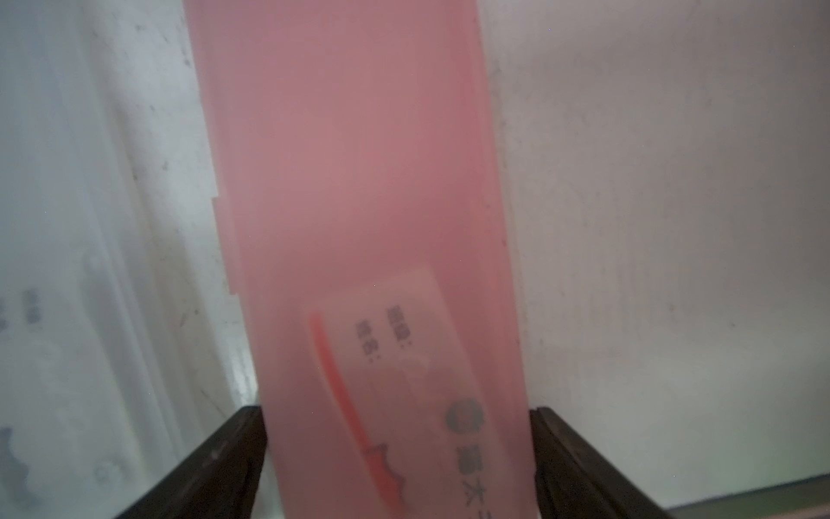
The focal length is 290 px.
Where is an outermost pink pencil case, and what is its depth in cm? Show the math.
Position in the image: (347, 100)
Opposite edges: (228, 275), (505, 240)
Span in pixels = sqrt((505 - 228)^2 + (275 - 240)^2) = 279 px
Actual span: about 9.2 cm
Depth = focal length * actual span / span in pixels = 290 * 9.2 / 279 = 9.6 cm
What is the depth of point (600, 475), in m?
0.07
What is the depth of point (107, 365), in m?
0.10
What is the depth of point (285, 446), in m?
0.10
